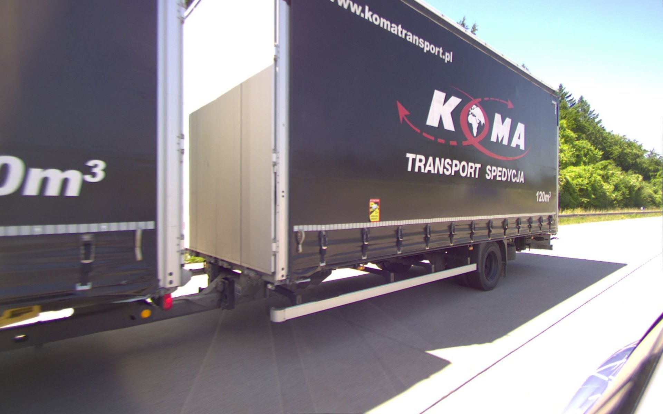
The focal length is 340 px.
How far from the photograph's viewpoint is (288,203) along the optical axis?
3.73 metres

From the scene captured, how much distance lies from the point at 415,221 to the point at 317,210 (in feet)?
5.01

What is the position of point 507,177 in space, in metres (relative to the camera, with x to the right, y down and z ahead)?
(3.17, -0.43, 6.03)

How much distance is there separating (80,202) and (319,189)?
10683mm

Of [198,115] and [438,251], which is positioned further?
[438,251]

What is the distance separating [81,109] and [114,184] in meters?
2.75

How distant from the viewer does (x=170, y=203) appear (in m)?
4.76

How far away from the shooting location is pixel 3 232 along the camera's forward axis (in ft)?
6.12

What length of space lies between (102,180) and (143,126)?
6.60ft

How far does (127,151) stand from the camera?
11399 mm

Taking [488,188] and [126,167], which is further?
[126,167]

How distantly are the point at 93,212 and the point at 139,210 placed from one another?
246cm

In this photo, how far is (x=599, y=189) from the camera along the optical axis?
42.2 meters

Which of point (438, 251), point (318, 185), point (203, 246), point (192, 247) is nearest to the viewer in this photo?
point (318, 185)

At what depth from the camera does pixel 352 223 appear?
3.45 meters

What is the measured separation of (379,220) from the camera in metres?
3.75

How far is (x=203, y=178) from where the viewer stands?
3837 millimetres

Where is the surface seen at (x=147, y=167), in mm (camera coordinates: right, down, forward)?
(-5769, -1111, 10996)

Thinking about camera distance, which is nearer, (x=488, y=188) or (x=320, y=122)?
(x=320, y=122)

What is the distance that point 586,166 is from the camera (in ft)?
140

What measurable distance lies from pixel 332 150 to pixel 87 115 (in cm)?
1094

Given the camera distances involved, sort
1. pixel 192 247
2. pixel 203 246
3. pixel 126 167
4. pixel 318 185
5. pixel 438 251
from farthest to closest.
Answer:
1. pixel 126 167
2. pixel 438 251
3. pixel 192 247
4. pixel 203 246
5. pixel 318 185

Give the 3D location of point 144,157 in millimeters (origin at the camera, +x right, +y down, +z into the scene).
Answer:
(-5904, -1423, 11066)
